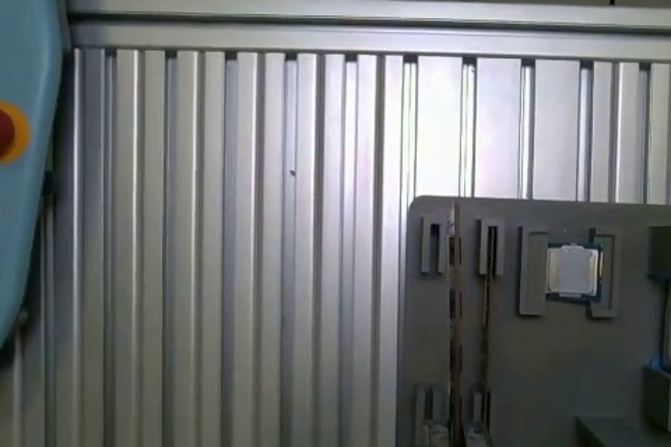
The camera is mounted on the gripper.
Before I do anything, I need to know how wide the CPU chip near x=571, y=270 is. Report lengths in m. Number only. 0.032
